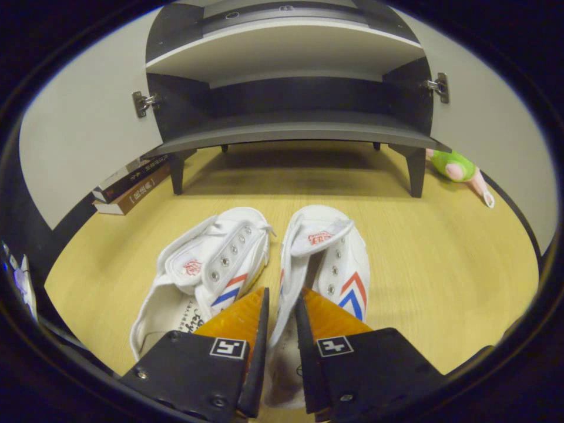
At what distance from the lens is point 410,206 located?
259mm

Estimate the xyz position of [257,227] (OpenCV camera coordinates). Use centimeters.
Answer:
(-2.5, 1.9, 19.4)

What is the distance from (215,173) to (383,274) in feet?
1.268

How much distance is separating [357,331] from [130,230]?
0.372 meters

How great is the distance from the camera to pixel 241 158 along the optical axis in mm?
450

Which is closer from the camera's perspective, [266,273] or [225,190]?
[266,273]

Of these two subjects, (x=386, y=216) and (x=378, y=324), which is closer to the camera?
(x=378, y=324)

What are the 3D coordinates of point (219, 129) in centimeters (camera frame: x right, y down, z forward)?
(-10.2, -15.5, 27.2)

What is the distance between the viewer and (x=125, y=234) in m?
0.253

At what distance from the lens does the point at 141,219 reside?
0.284m

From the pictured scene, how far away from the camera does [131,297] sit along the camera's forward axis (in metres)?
0.155

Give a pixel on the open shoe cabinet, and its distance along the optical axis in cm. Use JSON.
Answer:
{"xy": [298, 127], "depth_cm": 22.4}

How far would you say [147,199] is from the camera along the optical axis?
1.122 ft

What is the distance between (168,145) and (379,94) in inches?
19.55

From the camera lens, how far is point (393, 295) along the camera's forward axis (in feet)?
0.500

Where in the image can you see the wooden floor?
[444, 258]

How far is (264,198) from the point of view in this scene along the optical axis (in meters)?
0.301

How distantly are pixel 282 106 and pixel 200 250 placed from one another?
1.468 ft

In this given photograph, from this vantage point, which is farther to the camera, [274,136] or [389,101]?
[389,101]
